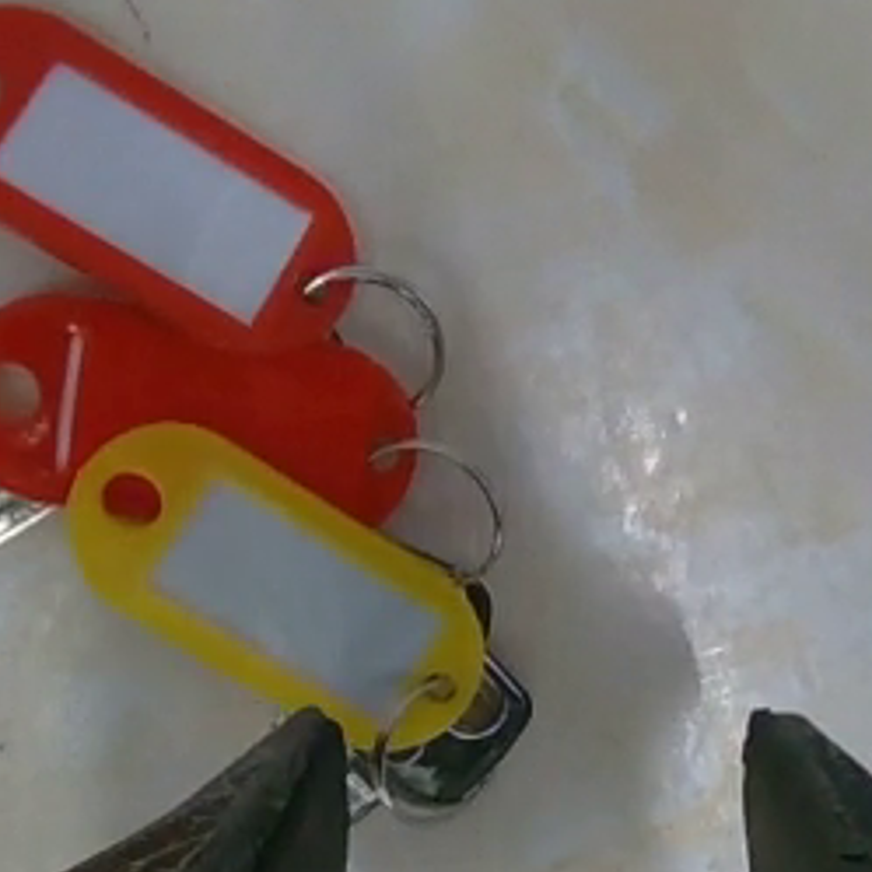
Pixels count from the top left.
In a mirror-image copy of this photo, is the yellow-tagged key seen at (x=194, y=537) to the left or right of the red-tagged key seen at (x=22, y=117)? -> Left.
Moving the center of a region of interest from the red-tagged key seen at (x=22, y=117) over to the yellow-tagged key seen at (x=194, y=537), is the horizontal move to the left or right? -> Right.
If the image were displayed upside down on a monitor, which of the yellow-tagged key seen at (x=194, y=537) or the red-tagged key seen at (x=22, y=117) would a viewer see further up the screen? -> The yellow-tagged key.
